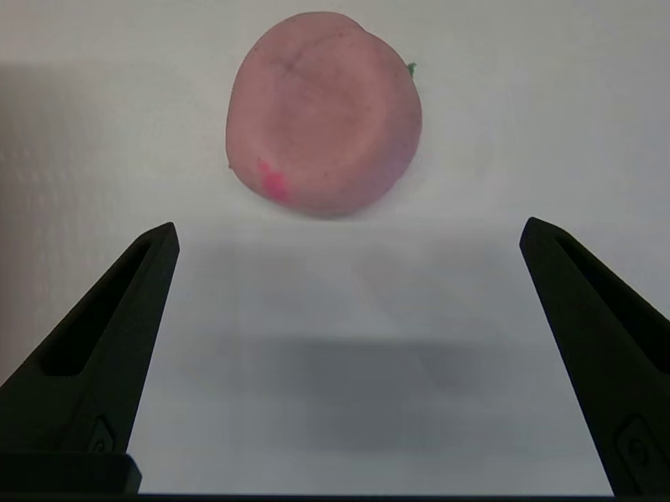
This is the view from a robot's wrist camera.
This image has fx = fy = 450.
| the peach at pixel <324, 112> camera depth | 15 cm |
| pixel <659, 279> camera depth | 21 cm |
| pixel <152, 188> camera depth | 20 cm |
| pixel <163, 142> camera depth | 20 cm |
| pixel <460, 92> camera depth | 20 cm |
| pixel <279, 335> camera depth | 21 cm |
